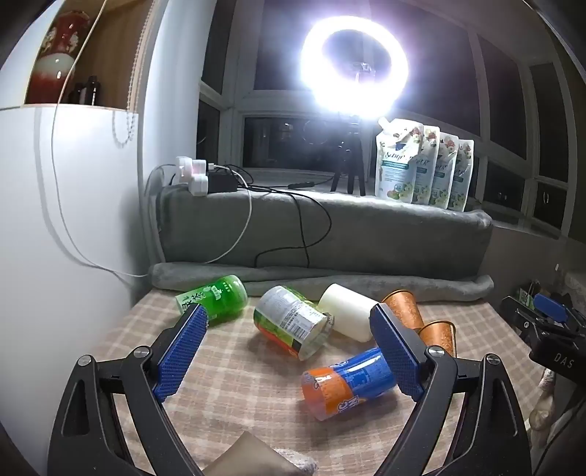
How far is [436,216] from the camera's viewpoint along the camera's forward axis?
0.42 metres

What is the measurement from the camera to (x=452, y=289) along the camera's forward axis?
409 millimetres

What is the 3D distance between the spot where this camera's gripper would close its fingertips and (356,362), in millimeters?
159

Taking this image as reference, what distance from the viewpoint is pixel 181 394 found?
0.706 ft

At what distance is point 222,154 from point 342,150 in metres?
0.79

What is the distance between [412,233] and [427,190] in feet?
0.61

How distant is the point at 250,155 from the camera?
3.763 feet

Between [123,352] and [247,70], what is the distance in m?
1.27

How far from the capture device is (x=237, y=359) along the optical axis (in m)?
0.29

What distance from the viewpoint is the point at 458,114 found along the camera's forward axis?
93.9 centimetres

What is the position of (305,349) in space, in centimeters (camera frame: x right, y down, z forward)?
(2.1, 14.3, 28.1)

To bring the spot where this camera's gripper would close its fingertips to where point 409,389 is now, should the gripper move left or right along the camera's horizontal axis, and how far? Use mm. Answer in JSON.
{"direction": "right", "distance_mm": 44}

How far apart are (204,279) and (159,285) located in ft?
0.36

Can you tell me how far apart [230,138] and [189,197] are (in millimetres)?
767

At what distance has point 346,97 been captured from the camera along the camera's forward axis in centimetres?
43.3

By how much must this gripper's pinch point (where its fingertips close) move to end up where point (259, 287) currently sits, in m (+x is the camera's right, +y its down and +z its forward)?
(-0.060, 0.052, 0.307)

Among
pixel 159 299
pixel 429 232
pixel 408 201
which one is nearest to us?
pixel 159 299

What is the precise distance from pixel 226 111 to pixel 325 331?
1100 mm

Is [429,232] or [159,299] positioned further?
[429,232]

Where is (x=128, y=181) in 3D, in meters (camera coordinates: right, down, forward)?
(-0.348, -0.135, 0.384)

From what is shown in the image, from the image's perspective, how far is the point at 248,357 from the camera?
29.7 cm

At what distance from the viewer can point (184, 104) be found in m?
0.53

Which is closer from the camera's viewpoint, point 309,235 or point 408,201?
point 309,235

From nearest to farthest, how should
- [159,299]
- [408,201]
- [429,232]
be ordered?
[159,299], [429,232], [408,201]

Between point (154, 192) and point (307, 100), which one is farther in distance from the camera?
point (307, 100)

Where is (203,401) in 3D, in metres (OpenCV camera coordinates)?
(-0.106, 0.193, 0.213)

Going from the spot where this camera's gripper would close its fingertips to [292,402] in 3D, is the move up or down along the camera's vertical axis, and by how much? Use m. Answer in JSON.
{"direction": "down", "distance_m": 0.161}
